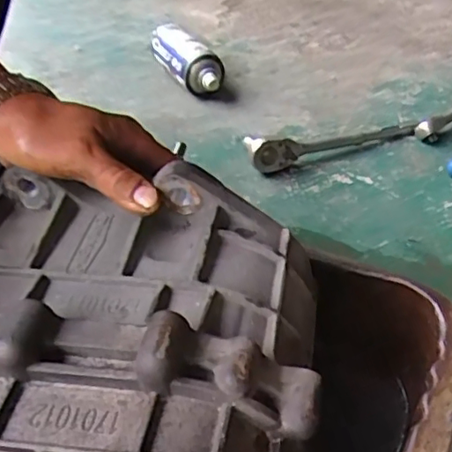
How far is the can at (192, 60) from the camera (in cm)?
85.6
